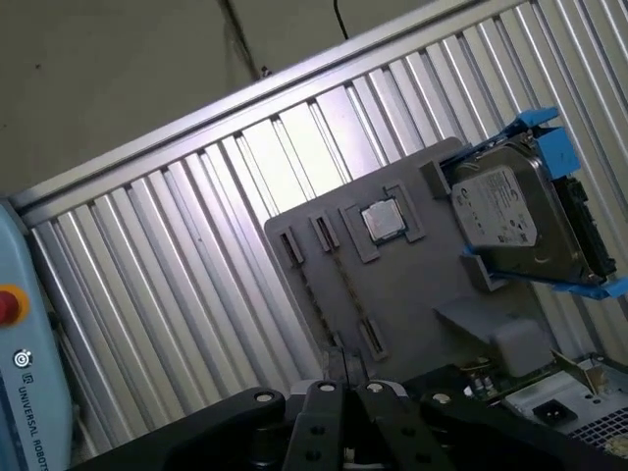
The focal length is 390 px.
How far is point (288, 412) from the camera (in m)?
0.11
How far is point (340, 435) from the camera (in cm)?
8.4
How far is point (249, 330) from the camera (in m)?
0.38
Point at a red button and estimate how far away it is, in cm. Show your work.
Pixel: (10, 304)
Edge pixels: (9, 292), (9, 324)
Span in pixels = 324 - 292 = 32 px
True span: about 2.8 cm
Distance = focal length * true span / span in pixels = 390 * 2.8 / 32 = 34.1 cm
